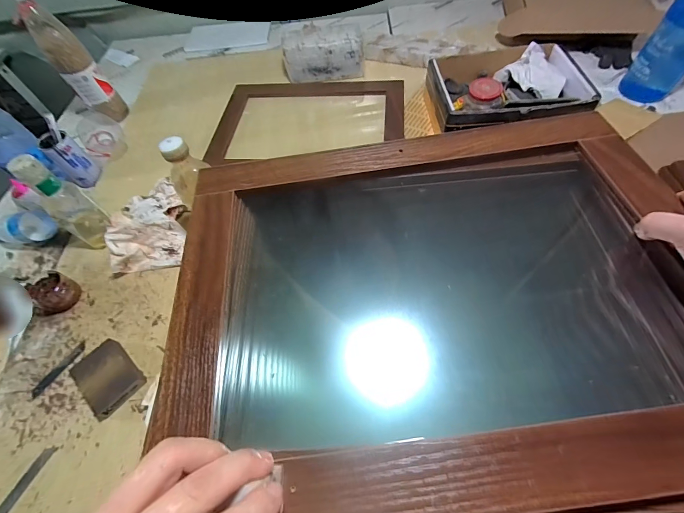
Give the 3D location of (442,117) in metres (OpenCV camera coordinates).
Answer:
(0.218, -0.301, 0.695)

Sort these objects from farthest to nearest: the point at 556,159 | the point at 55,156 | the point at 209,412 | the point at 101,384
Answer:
1. the point at 55,156
2. the point at 101,384
3. the point at 556,159
4. the point at 209,412

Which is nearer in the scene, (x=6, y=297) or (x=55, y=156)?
(x=6, y=297)

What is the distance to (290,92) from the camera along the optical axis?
92.3 centimetres

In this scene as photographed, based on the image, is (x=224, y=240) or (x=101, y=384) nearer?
(x=224, y=240)

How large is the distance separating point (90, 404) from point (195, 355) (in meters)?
0.373

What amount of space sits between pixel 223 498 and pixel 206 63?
1.214 m

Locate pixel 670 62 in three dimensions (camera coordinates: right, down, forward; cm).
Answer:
(74.4, -44.1, 72.7)

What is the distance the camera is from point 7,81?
4.030 ft

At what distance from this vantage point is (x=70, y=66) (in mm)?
790

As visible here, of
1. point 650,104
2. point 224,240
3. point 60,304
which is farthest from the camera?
point 650,104

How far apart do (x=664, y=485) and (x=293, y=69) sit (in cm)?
100.4

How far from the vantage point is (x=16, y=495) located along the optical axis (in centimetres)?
43.6

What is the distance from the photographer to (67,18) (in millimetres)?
1126

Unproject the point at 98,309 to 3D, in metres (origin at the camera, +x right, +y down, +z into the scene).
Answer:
(-0.445, 0.097, 0.586)

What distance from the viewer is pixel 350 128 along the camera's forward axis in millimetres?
785

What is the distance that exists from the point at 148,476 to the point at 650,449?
0.928 ft

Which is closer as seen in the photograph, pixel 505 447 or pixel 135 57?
pixel 505 447

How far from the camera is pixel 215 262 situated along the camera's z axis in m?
0.301

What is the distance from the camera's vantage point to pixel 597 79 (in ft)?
2.869

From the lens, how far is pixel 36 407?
503 mm

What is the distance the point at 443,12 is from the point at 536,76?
1.925ft

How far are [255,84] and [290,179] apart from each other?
0.720 m
